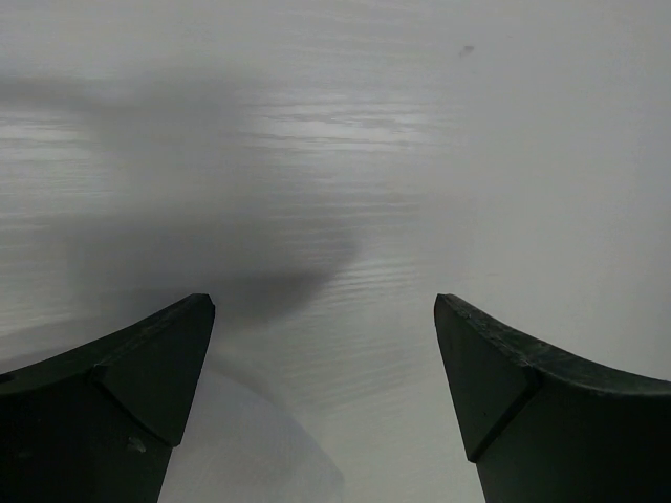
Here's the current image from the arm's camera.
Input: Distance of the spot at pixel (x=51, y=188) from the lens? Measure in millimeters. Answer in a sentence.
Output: Measured from the camera, the spot at pixel (x=51, y=188) is 121 mm away.
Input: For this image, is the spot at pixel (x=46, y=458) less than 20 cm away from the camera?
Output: yes
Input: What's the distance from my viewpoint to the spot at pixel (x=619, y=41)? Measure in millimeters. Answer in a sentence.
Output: The spot at pixel (x=619, y=41) appears at a camera distance of 196 mm.
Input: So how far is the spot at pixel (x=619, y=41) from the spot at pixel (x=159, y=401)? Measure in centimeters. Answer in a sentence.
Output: The 3D distance between the spot at pixel (x=619, y=41) and the spot at pixel (x=159, y=401) comes to 25 cm.
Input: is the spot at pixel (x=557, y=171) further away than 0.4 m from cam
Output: no
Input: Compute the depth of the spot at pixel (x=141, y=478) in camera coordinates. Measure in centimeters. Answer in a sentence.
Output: The spot at pixel (x=141, y=478) is at a depth of 10 cm.
